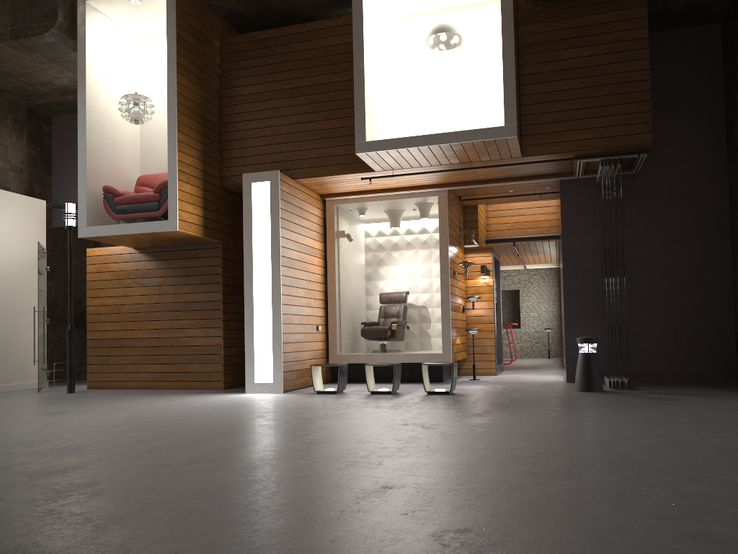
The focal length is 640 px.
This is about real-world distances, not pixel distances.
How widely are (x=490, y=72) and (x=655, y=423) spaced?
6.04 metres

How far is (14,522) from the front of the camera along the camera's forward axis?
2.74m

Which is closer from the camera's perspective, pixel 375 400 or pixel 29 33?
pixel 375 400

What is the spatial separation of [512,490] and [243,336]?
759 cm

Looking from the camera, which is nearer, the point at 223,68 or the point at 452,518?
the point at 452,518

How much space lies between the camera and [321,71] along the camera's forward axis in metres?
9.25

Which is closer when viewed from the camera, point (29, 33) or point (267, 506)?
point (267, 506)

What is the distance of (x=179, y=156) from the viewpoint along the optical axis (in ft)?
28.3

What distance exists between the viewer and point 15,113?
11.4 m

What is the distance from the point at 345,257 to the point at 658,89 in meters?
5.41

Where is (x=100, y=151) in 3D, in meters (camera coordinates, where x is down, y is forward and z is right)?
(-2.28, 9.26, -3.90)

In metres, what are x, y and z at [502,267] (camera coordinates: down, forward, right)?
(-1.12, 17.43, 3.65)

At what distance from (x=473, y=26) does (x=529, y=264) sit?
8256 mm

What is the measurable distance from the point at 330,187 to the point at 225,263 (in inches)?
78.5

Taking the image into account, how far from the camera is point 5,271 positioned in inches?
400

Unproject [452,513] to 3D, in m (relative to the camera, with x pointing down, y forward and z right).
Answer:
(0.88, 2.73, 0.36)

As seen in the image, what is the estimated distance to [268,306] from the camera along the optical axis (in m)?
8.84

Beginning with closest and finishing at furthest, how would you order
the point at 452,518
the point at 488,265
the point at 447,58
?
the point at 452,518 < the point at 447,58 < the point at 488,265

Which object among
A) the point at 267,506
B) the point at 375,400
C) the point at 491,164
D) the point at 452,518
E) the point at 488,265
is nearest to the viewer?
the point at 452,518

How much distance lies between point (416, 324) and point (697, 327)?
4.65 m

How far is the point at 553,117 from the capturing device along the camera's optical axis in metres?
8.30

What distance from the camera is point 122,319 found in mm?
10087

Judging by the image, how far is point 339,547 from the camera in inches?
91.8
